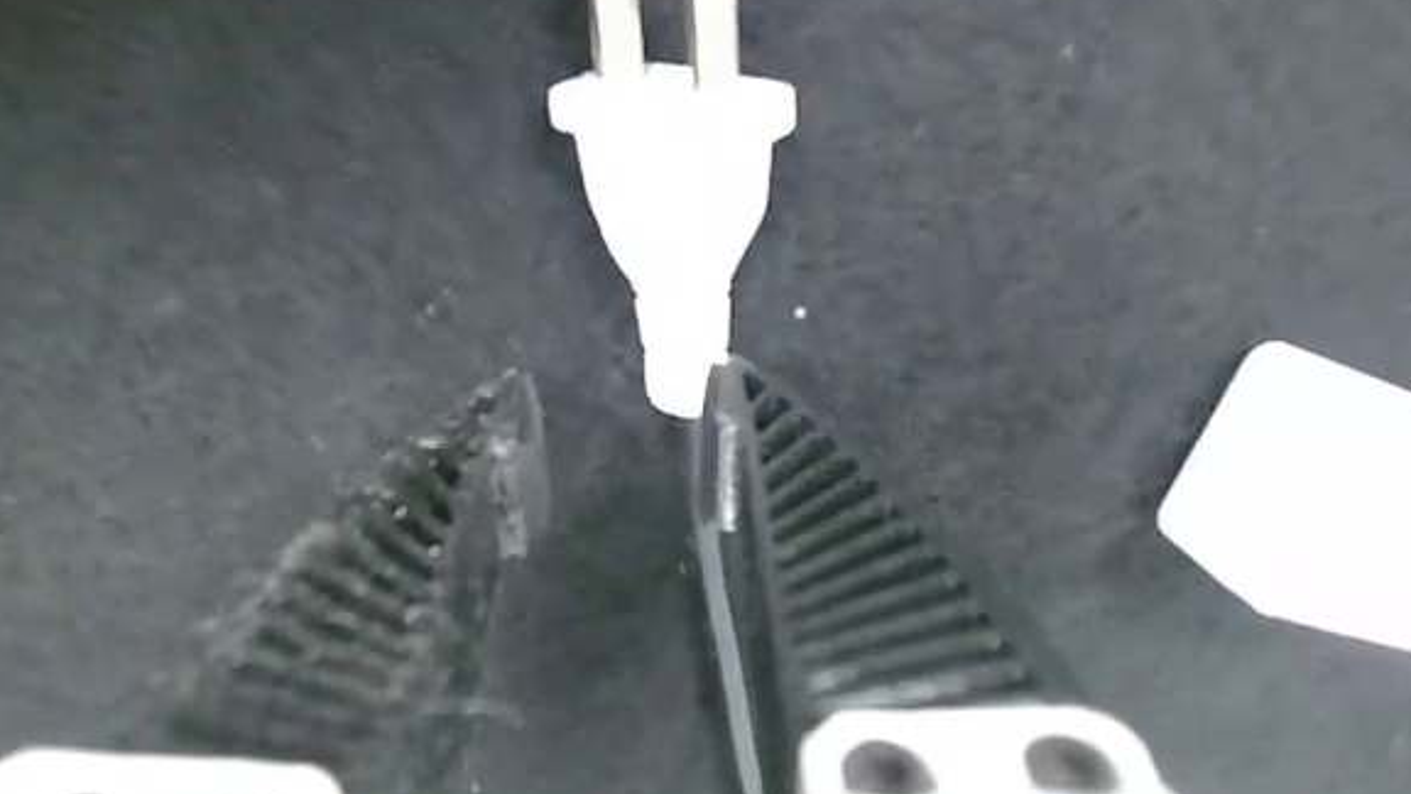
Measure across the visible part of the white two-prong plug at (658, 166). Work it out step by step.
Actual size ≈ 2.3 cm
Endpoints: (574, 143), (768, 196)
Size in the image = √((768 − 574)² + (196 − 143)²) = 201 px
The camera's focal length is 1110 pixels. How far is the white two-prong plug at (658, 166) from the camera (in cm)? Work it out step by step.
Depth = focal length × actual size / size in the image = 1110 × 2.3 / 201 = 12.7 cm
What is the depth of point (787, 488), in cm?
10.6
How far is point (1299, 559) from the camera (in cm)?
14.2
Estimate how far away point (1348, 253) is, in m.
0.145
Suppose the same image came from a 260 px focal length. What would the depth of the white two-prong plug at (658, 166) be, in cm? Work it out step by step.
Depth = focal length × actual size / size in the image = 260 × 2.3 / 201 = 3.0 cm
